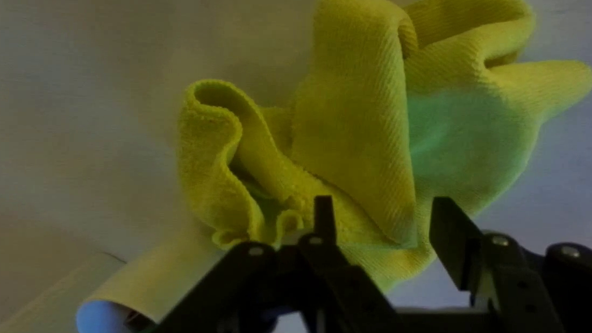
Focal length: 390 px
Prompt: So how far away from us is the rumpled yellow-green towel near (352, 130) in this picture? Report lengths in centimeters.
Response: Roughly 18.1 cm.

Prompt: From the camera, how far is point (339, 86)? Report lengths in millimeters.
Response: 176 mm.

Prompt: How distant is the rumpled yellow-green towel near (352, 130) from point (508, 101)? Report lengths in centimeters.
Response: Around 6.5 cm, point to point.

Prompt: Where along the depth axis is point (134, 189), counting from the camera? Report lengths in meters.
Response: Maybe 0.330 m.

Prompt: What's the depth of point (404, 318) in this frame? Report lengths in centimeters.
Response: 9.0 cm, roughly.

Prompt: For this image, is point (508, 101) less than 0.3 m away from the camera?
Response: Yes

